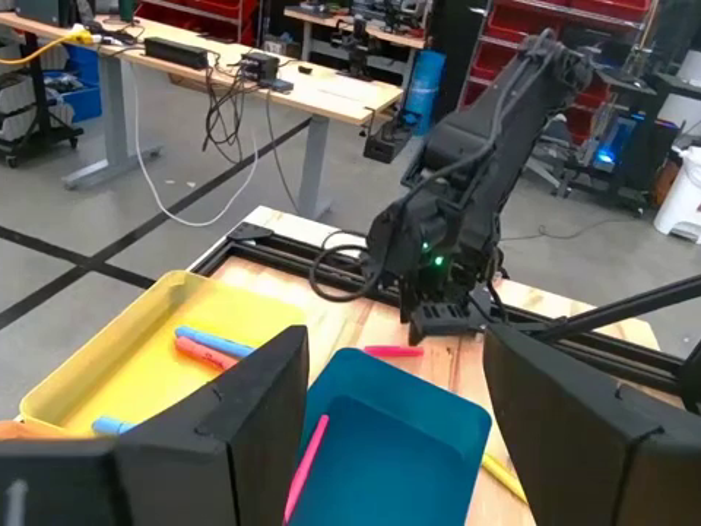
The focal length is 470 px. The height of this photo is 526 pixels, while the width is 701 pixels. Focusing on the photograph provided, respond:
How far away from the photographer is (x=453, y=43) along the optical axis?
13.983ft

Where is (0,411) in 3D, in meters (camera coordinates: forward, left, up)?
(1.410, 1.046, -0.444)

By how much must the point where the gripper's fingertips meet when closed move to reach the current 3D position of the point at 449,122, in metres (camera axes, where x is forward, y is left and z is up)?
(0.403, -0.095, 0.173)

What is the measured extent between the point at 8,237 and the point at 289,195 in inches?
56.61

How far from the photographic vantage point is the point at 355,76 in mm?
2412

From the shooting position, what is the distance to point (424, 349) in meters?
0.67

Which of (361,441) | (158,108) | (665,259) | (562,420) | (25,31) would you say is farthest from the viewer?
(158,108)

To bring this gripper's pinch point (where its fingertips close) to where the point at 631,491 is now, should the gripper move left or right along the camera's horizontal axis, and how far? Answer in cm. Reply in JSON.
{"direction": "right", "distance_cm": 2.4}

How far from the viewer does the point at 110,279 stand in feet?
6.56

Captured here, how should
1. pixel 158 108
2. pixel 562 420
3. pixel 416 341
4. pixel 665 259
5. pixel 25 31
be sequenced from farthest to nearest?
1. pixel 158 108
2. pixel 665 259
3. pixel 25 31
4. pixel 416 341
5. pixel 562 420

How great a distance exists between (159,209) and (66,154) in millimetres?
878

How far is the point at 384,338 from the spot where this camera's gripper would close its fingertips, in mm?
579

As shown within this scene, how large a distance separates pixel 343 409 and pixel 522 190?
3508 mm

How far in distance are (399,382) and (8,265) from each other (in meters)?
2.06

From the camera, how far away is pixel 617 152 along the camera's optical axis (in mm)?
3683

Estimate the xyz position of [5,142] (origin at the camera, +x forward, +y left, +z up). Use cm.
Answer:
(262.3, 191.0, 66.6)

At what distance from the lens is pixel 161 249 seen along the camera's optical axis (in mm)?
2246

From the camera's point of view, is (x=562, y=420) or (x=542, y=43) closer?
(x=562, y=420)

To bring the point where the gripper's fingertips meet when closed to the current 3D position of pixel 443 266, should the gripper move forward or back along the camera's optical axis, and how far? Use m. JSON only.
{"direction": "forward", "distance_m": 0.450}

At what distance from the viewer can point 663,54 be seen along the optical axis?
11.553 feet

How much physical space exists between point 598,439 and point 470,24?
15.444 feet

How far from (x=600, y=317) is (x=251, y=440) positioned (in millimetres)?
700

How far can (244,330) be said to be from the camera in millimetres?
640

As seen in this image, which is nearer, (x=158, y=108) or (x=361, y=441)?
(x=361, y=441)

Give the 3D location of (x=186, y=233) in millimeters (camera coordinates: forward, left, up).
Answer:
(2401, 830, 151)

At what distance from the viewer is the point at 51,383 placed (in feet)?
1.47
